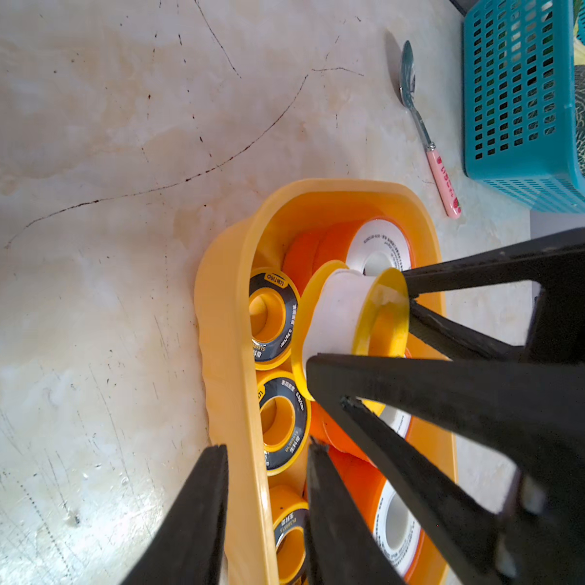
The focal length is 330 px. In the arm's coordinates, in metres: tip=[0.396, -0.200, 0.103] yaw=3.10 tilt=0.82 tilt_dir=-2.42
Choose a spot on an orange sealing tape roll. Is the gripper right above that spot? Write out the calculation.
Orange sealing tape roll: at (394, 527)
Where the gripper would land: (152, 399)
Error right in the picture ≈ 0.139 m
Error up in the picture ≈ -0.087 m
Picture right, in the arm's axes = (cos(yaw), sin(yaw)) = (cos(3.10), sin(3.10)) = (-0.999, 0.042)
Picture up, in the arm's axes = (-sin(yaw), cos(yaw)) = (-0.042, -0.999)
Move = error right × picture right + error up × picture up = 0.139 × (-0.999, 0.042) + (-0.087) × (-0.042, -0.999) = (-0.135, 0.093) m
New position = tip + move = (0.396, -0.200) + (-0.135, 0.093) = (0.261, -0.107) m
Length of the move = √((-0.135)² + 0.093²) = 0.164 m
Lined up (within 0.02 m)? 0.164 ≥ 0.02, so no
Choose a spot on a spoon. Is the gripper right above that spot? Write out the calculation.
Spoon: at (407, 71)
Where the gripper would land: (152, 399)
Error right in the picture ≈ 0.226 m
Error up in the picture ≈ 0.244 m
Picture right, in the arm's axes = (cos(yaw), sin(yaw)) = (cos(3.10), sin(3.10)) = (-0.999, 0.042)
Picture up, in the arm's axes = (-sin(yaw), cos(yaw)) = (-0.042, -0.999)
Move = error right × picture right + error up × picture up = 0.226 × (-0.999, 0.042) + 0.244 × (-0.042, -0.999) = (-0.236, -0.234) m
New position = tip + move = (0.396, -0.200) + (-0.236, -0.234) = (0.160, -0.434) m
Length of the move = √((-0.236)² + (-0.234)²) = 0.332 m
Lined up (within 0.02 m)? 0.332 ≥ 0.02, so no
